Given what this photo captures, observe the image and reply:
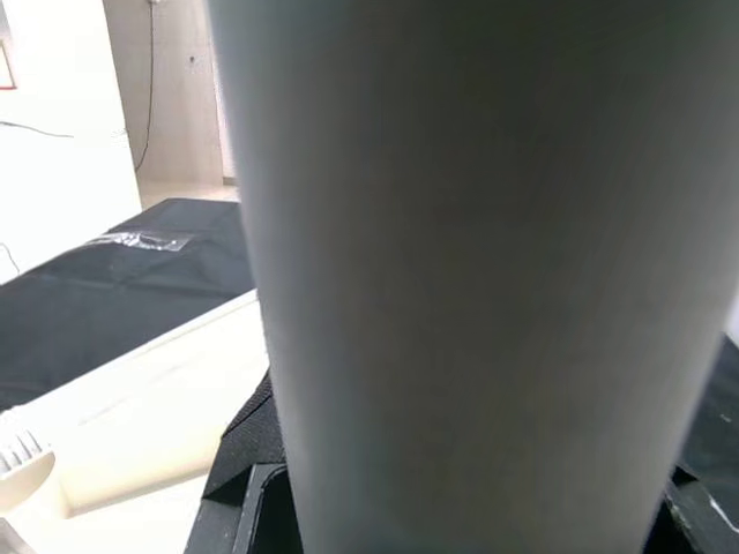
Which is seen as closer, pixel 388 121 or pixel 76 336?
pixel 388 121

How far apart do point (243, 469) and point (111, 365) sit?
334 millimetres

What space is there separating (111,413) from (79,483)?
1.79 inches

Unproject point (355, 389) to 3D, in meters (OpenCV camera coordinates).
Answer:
(-0.002, 0.013, 0.052)

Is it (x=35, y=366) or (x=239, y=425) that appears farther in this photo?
(x=35, y=366)

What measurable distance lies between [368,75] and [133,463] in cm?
32.9

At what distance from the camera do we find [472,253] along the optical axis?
0.140ft

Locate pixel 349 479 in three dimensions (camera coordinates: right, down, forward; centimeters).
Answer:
(-0.3, 2.6, 5.8)

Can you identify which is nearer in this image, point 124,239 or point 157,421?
point 157,421

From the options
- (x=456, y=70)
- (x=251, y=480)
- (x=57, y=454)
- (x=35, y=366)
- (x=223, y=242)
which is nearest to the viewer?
(x=456, y=70)

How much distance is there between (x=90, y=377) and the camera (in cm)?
33.2

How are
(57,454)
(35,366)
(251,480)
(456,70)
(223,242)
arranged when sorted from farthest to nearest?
(223,242) → (35,366) → (57,454) → (251,480) → (456,70)

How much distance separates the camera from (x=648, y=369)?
4.9 centimetres

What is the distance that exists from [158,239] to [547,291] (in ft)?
2.445

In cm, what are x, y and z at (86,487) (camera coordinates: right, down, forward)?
(-16.6, 12.5, 27.1)

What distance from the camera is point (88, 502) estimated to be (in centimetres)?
27.2

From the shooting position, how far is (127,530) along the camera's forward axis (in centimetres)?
26.6

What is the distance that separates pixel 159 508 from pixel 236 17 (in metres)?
0.308

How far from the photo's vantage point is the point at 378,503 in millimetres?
58

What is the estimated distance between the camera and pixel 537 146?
0.039m

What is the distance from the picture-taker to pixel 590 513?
56 millimetres

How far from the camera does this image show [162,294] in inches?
21.45

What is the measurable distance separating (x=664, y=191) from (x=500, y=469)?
0.033 metres
